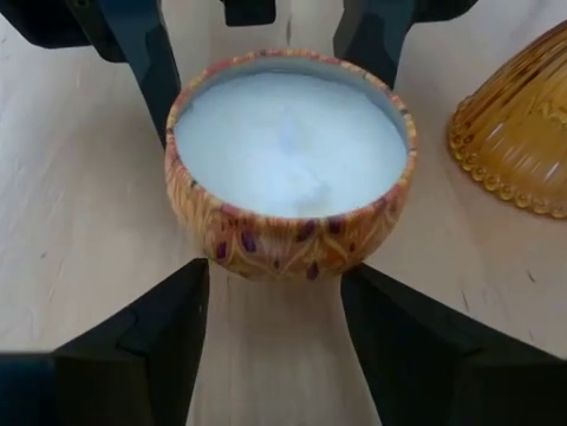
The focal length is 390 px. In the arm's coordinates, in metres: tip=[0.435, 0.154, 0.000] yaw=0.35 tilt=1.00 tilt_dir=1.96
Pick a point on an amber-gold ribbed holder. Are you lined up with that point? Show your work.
Amber-gold ribbed holder: pixel (535, 129)
Going straight down, the gripper lands at: (282, 278)
Error right in the picture ≈ 0.092 m
Error up in the picture ≈ 0.053 m
Picture right, in the arm's axes = (cos(yaw), sin(yaw)) = (cos(0.35), sin(0.35)) = (0.939, 0.343)
Picture up, in the arm's axes = (-sin(yaw), cos(yaw)) = (-0.343, 0.939)
Move = error right × picture right + error up × picture up = 0.092 × (0.939, 0.343) + 0.053 × (-0.343, 0.939) = (0.068, 0.081) m
New position = tip + move = (0.435, 0.154) + (0.068, 0.081) = (0.503, 0.235) m
Length of the move = √(0.068² + 0.081²) = 0.106 m
Lined up (within 0.02 m)? 0.106 ≥ 0.02, so no
